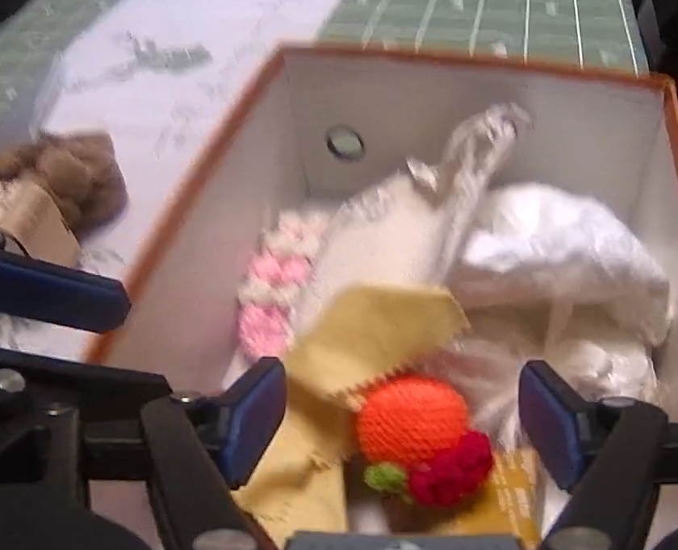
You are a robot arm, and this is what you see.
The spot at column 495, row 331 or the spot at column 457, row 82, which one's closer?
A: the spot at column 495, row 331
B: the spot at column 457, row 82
A
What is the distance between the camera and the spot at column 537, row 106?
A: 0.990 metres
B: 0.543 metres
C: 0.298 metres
C
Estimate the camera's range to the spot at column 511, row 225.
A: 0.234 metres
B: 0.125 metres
A
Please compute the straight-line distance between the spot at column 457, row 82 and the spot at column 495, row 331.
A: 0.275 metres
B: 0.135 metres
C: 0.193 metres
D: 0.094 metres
B
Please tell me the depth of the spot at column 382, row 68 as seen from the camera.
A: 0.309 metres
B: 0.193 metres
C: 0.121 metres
A
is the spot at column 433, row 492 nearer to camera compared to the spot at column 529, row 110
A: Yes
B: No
A
